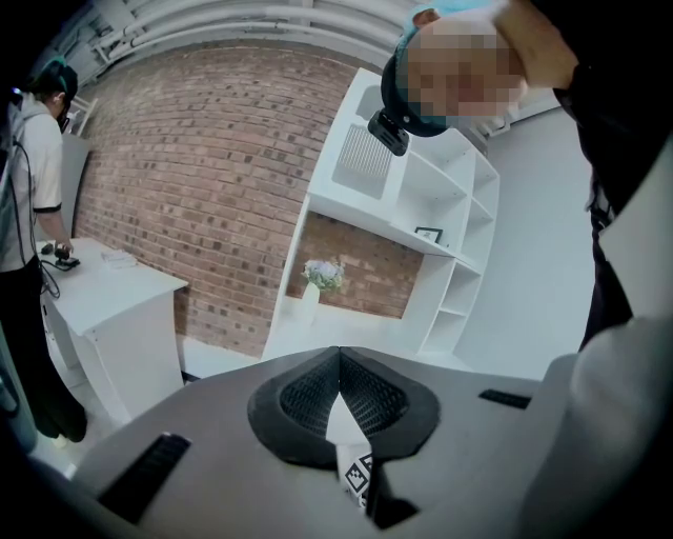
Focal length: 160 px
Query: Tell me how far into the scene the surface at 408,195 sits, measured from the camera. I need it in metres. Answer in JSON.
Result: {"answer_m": 0.777}
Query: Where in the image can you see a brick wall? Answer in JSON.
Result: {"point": [200, 191]}
